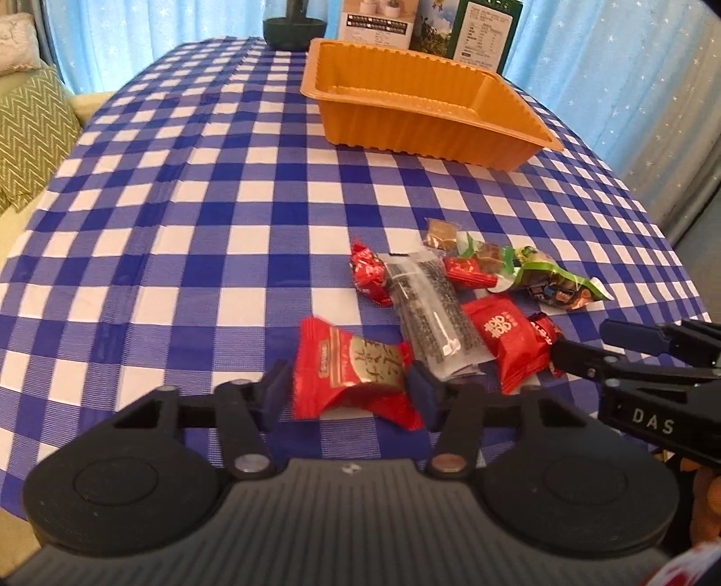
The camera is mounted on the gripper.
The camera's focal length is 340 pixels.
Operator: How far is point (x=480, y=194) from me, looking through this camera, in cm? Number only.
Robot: 30.3
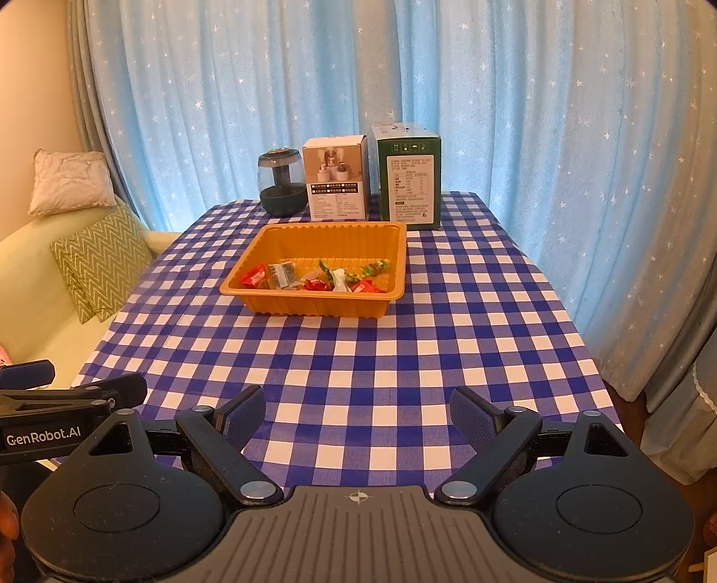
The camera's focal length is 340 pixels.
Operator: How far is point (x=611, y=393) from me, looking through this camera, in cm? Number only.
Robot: 113.5
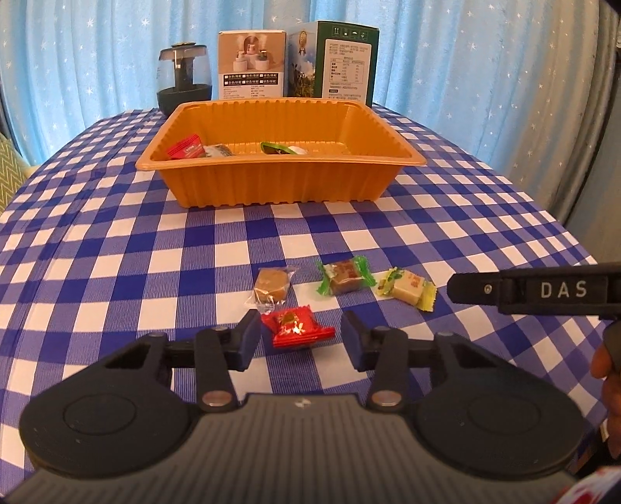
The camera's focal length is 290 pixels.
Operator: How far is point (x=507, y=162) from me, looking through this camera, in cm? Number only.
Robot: 93.9
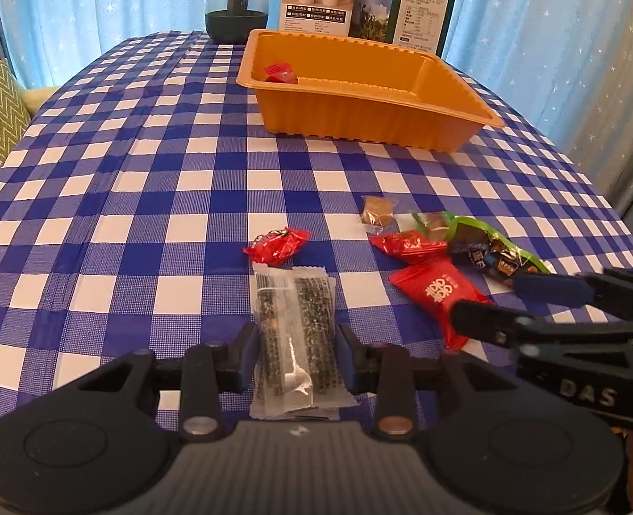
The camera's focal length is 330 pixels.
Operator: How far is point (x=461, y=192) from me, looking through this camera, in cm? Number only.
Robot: 30.2
